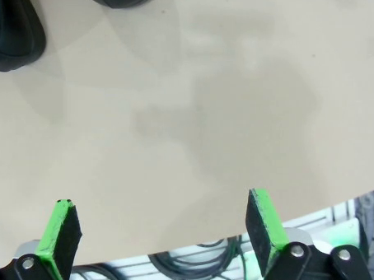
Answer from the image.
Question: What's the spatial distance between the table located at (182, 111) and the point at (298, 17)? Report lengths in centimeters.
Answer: Close to 16.1 centimeters.

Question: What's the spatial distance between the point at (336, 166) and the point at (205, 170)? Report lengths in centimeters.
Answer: Close to 15.7 centimeters.

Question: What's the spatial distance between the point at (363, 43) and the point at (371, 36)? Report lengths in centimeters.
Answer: Close to 1.5 centimeters.

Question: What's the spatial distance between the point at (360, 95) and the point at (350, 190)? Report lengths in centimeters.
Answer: Close to 11.7 centimeters.

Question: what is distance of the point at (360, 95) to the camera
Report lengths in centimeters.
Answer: The point at (360, 95) sits about 29.5 centimeters away.

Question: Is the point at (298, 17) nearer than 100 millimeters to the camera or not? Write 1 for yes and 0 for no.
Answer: 0

